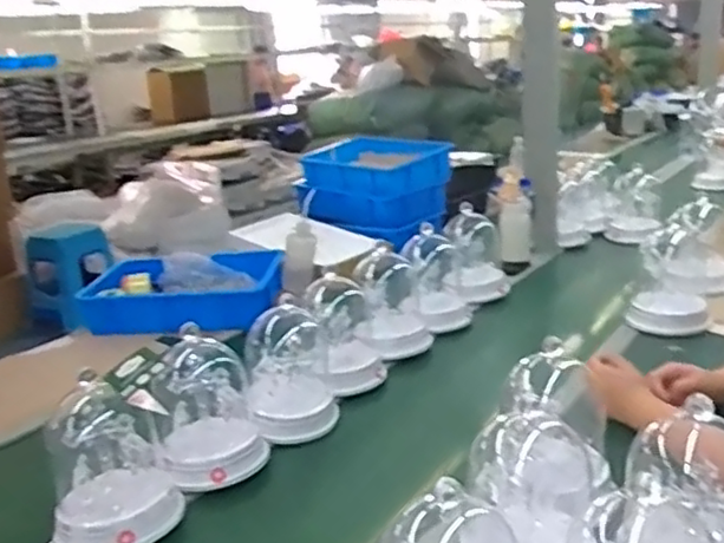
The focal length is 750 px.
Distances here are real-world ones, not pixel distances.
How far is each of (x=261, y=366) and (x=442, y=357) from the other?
0.47 meters

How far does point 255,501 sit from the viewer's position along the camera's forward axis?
0.98 meters

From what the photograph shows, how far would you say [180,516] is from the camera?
35.57 inches

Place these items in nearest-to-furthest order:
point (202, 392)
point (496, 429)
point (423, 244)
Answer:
point (496, 429), point (202, 392), point (423, 244)

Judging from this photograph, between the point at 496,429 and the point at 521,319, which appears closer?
the point at 496,429

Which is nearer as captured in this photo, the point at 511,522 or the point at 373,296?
the point at 511,522

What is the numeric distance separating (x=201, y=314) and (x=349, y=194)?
61.8cm

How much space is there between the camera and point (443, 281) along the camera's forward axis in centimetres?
160.1

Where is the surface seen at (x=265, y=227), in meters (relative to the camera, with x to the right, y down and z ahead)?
(-0.271, -0.124, 2.090)

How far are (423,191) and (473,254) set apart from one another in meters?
0.39

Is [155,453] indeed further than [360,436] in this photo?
No

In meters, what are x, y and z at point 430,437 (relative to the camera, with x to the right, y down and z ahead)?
(0.114, 0.276, 1.241)

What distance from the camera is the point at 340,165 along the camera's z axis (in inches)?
88.58

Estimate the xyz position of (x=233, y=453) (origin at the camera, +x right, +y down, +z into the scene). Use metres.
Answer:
(-0.175, 0.248, 1.014)

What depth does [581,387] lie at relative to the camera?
3.577ft

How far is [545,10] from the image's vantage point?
1790 millimetres

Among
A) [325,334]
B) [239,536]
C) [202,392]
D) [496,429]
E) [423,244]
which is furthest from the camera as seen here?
[423,244]

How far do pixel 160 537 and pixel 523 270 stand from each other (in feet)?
3.88

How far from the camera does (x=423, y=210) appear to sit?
2.11 metres

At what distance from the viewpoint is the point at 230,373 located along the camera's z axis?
3.508 ft

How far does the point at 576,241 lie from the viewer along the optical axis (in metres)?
2.05

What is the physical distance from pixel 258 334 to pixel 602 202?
1498 millimetres

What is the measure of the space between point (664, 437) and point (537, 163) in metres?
1.24
